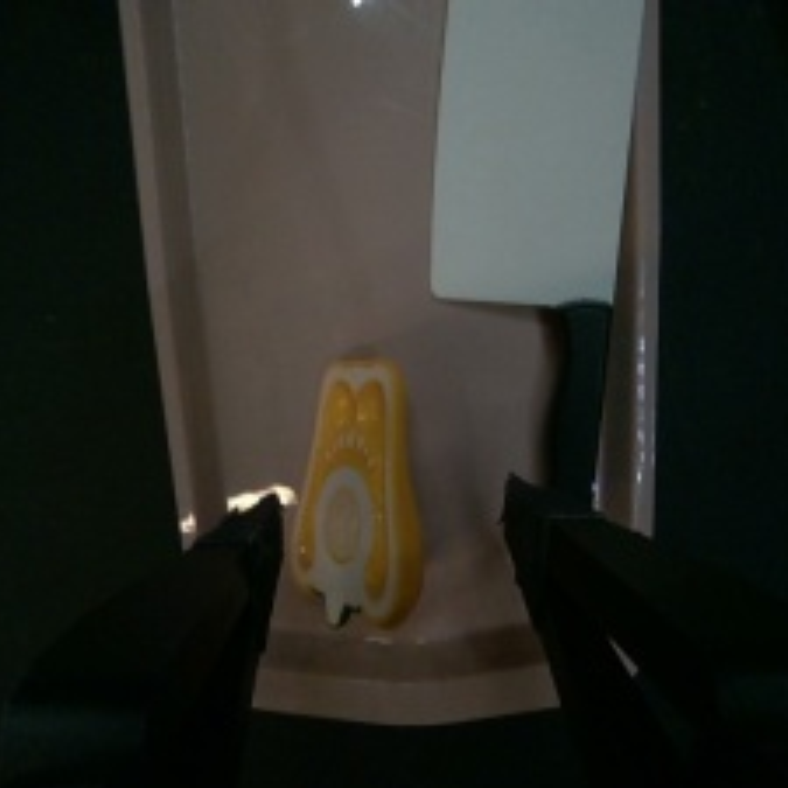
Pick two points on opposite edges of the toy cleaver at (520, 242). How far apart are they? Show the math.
Actual span ≈ 5.7 cm
Edge pixels: (432, 234), (613, 252)
Span in pixels = √((613 - 432)² + (252 - 234)²) = 182 px
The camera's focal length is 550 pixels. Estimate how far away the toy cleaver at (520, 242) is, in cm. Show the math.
Distance = focal length × actual span / span in pixels = 550 × 5.7 / 182 = 17.2 cm
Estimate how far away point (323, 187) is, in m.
0.191
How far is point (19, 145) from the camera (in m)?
0.214
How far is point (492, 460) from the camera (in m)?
0.190
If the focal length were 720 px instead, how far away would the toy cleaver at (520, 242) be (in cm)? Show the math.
Distance = focal length × actual span / span in pixels = 720 × 5.7 / 182 = 22.5 cm
